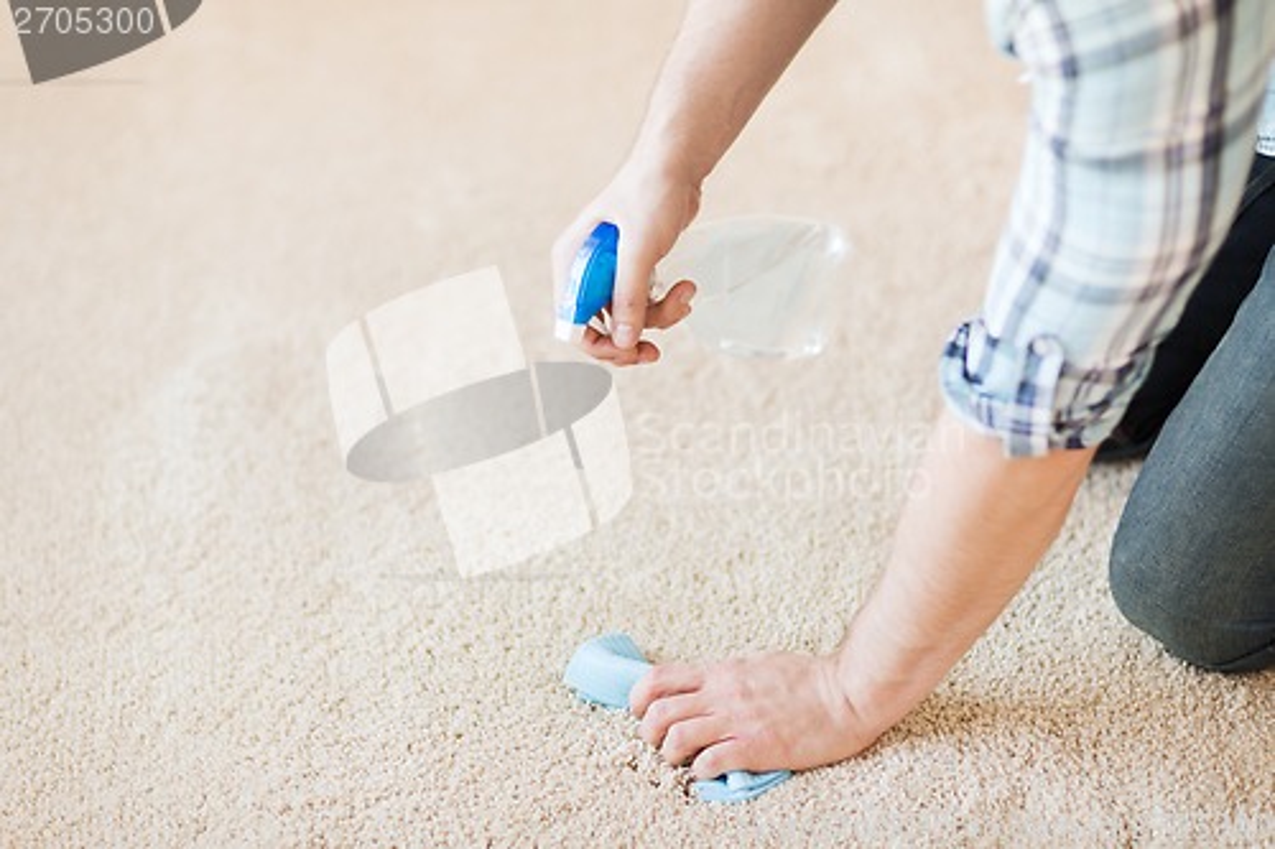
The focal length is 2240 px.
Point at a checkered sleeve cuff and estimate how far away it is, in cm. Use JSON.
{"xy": [1034, 391], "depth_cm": 138.7}
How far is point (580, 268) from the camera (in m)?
1.59
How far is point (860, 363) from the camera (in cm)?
210.0
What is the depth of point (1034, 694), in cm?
176.8
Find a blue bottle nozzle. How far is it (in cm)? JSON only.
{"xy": [587, 284], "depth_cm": 159.1}
